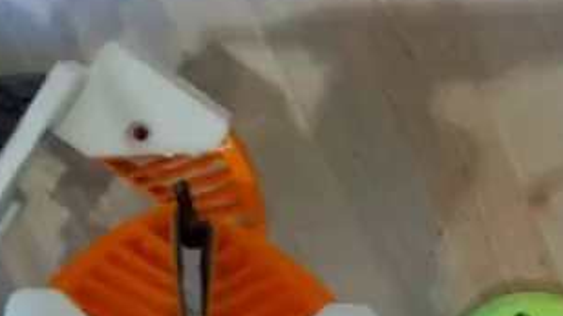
Q: If you measured straight from the point at x=293, y=185 to the point at x=22, y=256 with a ruler, what would you get (centimeters)?
A: 18.9 cm.
Q: The point at x=446, y=22 is how far from the camera (centimeters)?
A: 39.4 cm.
Q: Quick one: depth of the point at x=318, y=267 (centimeters)?
A: 42.2 cm.
Q: Can you tell how far the point at x=293, y=185 is from the camera (centimeters)?
A: 41.4 cm.
Q: Can you tell if the point at x=22, y=256 is more than 30 cm away from the camera? (yes/no)
A: Yes.
Q: i need the depth for the point at x=127, y=200
Use centimeters.
A: 42.2 cm.
